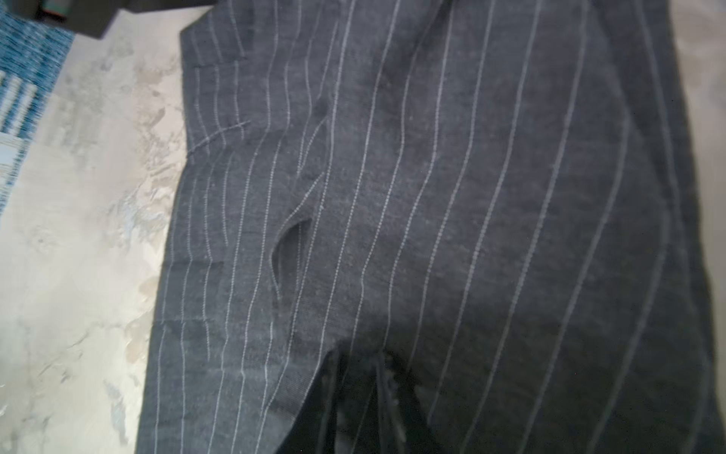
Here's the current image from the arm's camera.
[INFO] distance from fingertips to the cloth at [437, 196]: 6.6cm.
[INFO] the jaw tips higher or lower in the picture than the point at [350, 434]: Higher.
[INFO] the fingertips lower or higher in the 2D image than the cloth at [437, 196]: Lower.
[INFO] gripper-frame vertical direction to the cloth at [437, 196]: Up.
